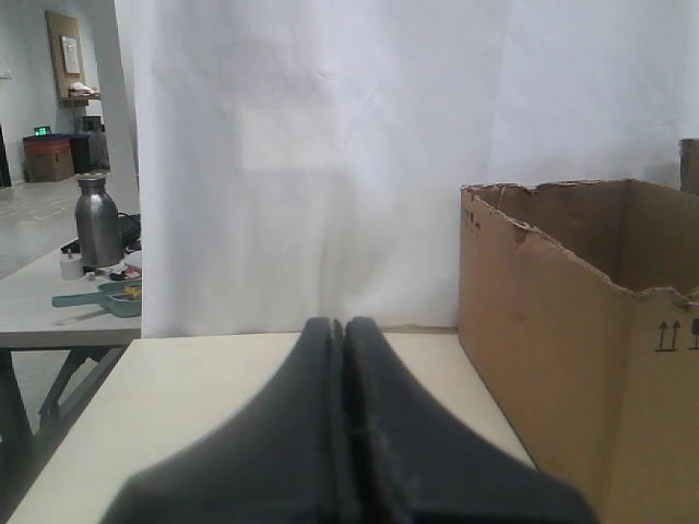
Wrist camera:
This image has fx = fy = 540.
**whether the point at column 153, row 460 is farther from the viewer than the metal bottle @ column 96, row 218
(1) No
(2) Yes**
1

**Need depth of the wider box @ column 546, row 361 from the camera.
(1) 204.8 cm
(2) 20.0 cm
(3) 94.3 cm
(4) 43.4 cm**
4

**What's the range from the camera to the point at column 526, row 335?
(1) 27.4 cm
(2) 79.9 cm
(3) 136.2 cm
(4) 46.8 cm**
4

**Less than 110 cm from the camera: is that where the point at column 680, row 78 is?
(1) Yes
(2) No**
1

